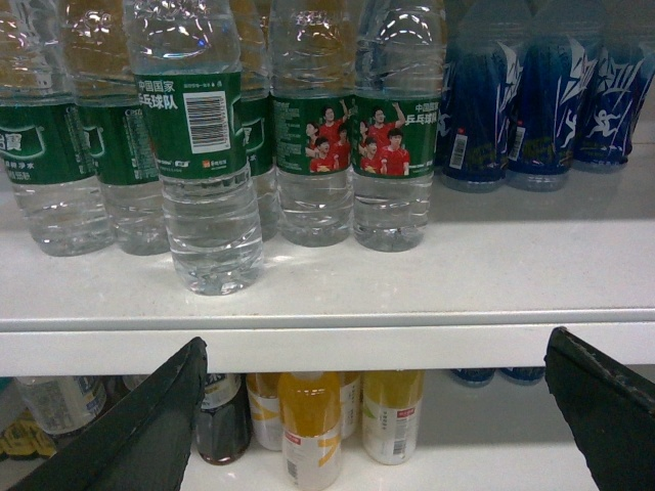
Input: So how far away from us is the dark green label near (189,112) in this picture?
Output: 211 mm.
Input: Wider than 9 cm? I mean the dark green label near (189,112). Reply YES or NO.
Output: NO.
